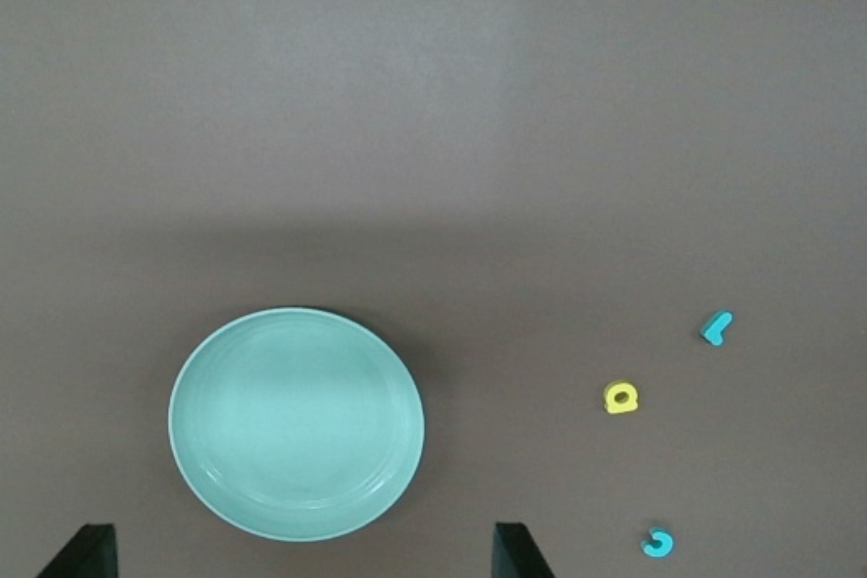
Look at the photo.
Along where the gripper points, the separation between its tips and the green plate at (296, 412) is 34 centimeters.
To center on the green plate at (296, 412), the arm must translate left.
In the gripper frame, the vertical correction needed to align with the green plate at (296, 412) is 6 centimeters down.
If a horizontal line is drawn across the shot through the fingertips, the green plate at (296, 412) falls above it.
